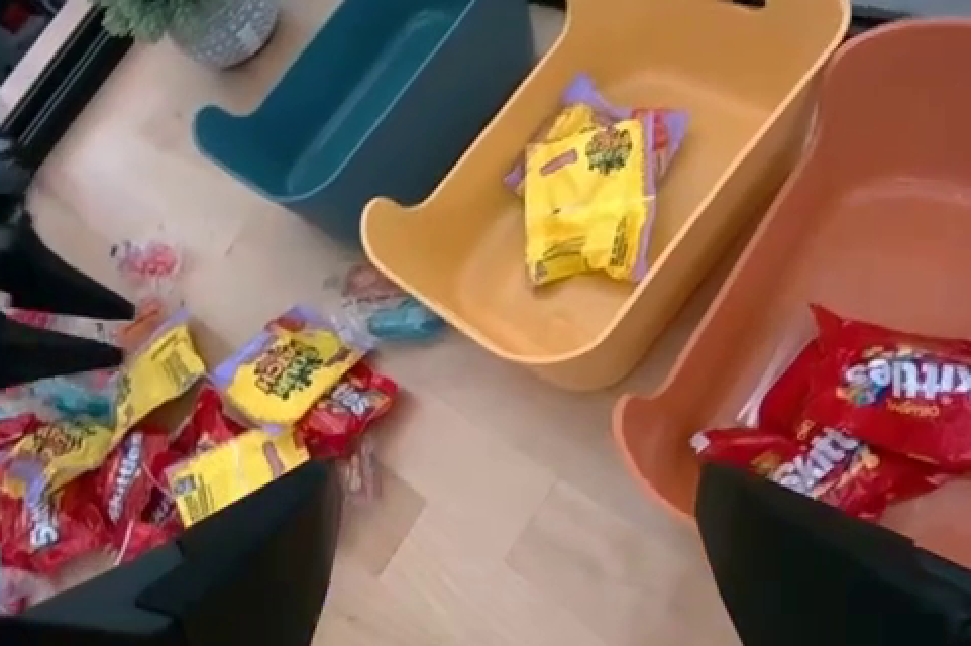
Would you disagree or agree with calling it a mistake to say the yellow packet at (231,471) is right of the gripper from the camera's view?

agree

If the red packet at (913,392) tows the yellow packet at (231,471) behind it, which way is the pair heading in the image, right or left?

right

